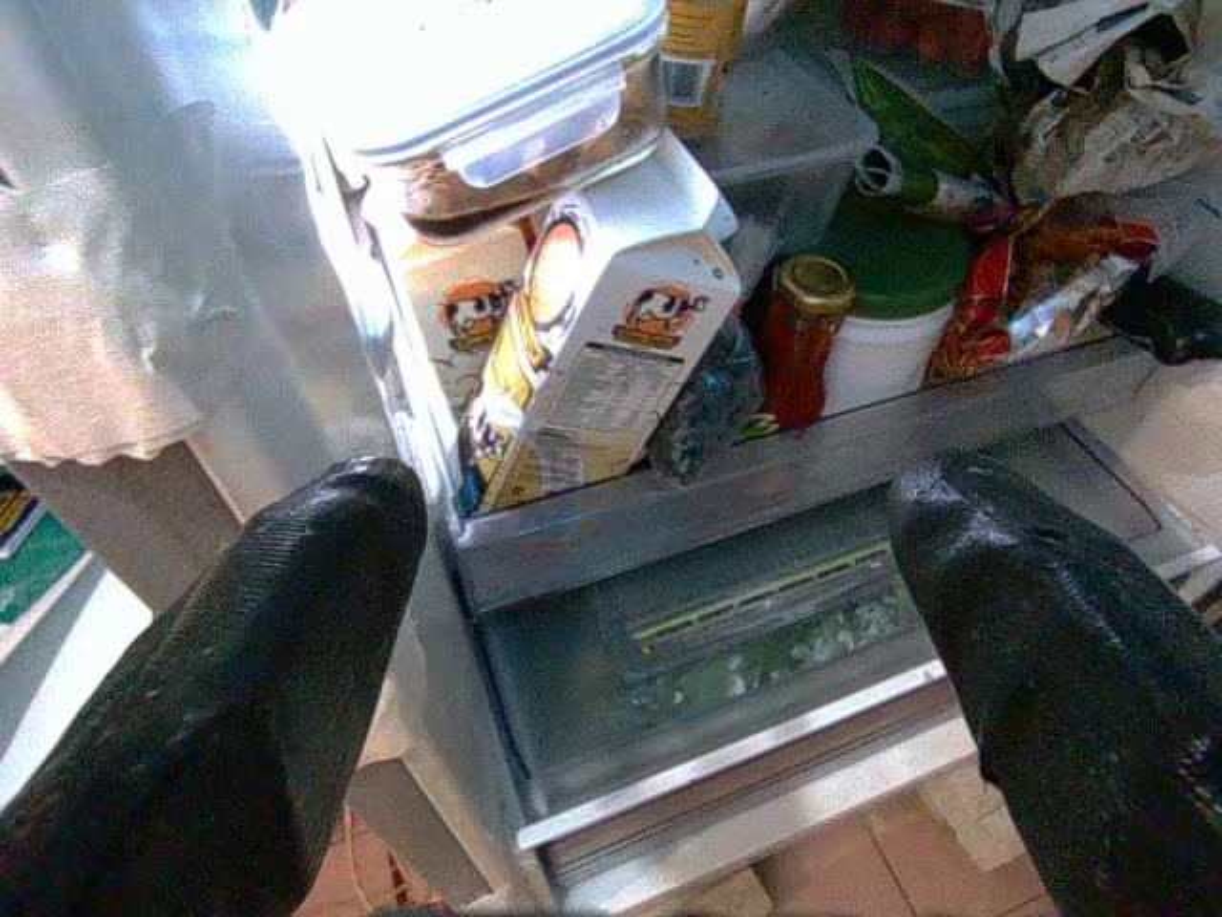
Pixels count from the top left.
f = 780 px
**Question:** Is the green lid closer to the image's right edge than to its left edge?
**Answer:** yes

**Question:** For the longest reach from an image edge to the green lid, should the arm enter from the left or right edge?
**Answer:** left

